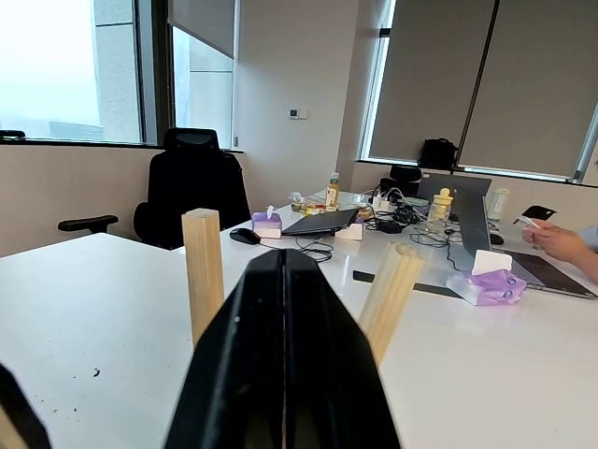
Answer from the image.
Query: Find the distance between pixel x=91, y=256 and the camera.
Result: 66.7 cm
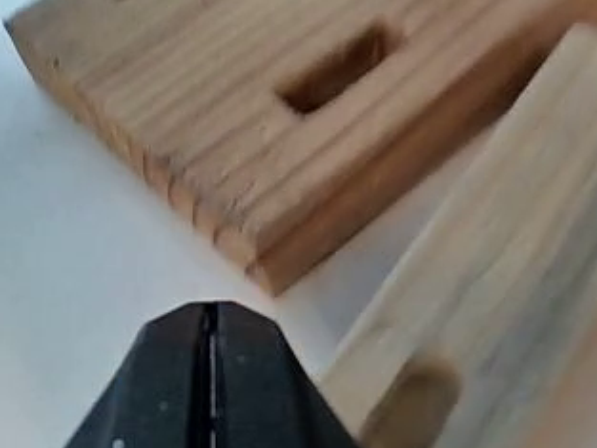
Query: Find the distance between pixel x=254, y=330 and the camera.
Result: 8.7 cm
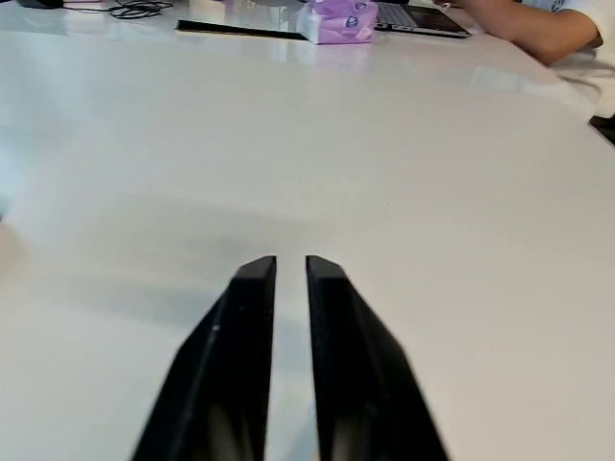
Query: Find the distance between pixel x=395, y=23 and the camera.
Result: 64.4 cm
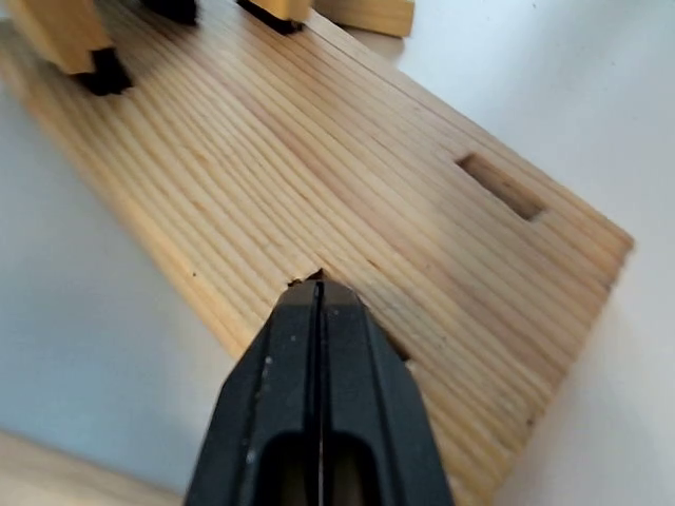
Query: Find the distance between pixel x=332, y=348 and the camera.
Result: 6.8 cm
